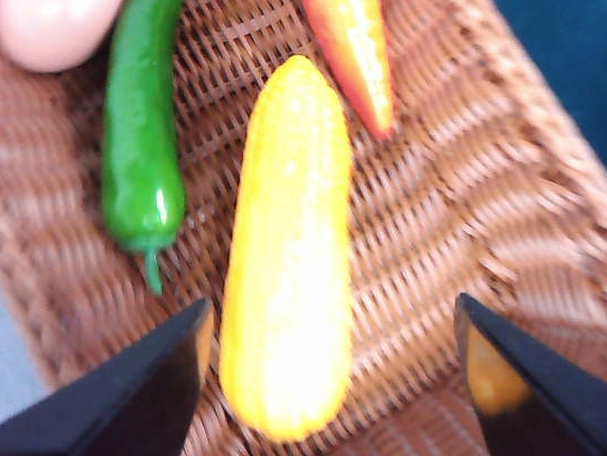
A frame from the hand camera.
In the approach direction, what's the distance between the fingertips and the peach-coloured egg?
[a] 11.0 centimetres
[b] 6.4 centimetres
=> [a] 11.0 centimetres
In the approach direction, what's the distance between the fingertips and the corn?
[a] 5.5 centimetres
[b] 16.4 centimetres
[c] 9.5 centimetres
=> [a] 5.5 centimetres
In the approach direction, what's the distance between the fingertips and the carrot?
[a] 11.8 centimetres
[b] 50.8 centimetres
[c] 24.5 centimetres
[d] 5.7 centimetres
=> [a] 11.8 centimetres
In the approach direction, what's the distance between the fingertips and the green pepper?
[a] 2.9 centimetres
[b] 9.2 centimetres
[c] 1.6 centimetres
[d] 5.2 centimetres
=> [b] 9.2 centimetres
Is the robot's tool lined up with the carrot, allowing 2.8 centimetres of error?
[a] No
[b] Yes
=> [a] No
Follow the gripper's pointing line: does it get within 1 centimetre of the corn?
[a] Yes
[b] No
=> [b] No
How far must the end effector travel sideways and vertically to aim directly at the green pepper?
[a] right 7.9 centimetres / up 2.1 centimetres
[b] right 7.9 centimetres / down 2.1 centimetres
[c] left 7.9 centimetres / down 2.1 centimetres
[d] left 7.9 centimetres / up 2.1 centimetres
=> [d] left 7.9 centimetres / up 2.1 centimetres
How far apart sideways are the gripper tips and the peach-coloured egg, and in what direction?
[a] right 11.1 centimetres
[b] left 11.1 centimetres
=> [b] left 11.1 centimetres
